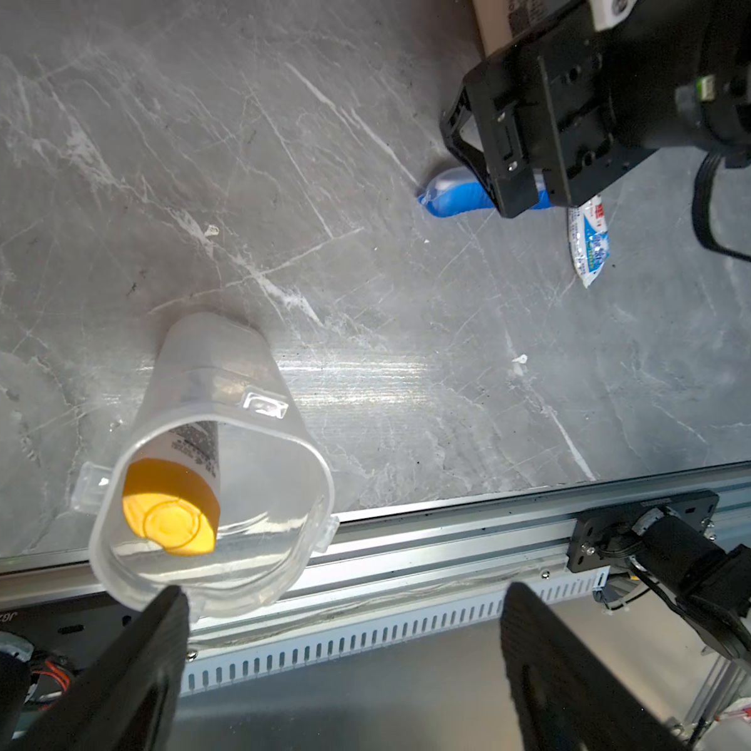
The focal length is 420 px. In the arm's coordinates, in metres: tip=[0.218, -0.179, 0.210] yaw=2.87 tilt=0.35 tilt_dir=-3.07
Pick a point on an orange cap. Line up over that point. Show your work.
Orange cap: pixel (166, 513)
Where the gripper would land: (248, 347)
Offset right in the picture ≈ -0.045 m
Offset up in the picture ≈ -0.020 m
Picture right, in the arm's axes = (cos(yaw), sin(yaw)) = (cos(2.87), sin(2.87)) = (-0.963, 0.268)
Picture up, in the arm's axes = (-sin(yaw), cos(yaw)) = (-0.268, -0.963)
Move = offset right × picture right + offset up × picture up = -0.045 × (-0.963, 0.268) + (-0.020) × (-0.268, -0.963) = (0.049, 0.007) m
New position = tip + move = (0.218, -0.179) + (0.049, 0.007) = (0.267, -0.172) m
Length of the move = √(0.049² + 0.007²) = 0.049 m
Lined up to begin with (within 0.02 m)? 0.049 ≥ 0.02, so no
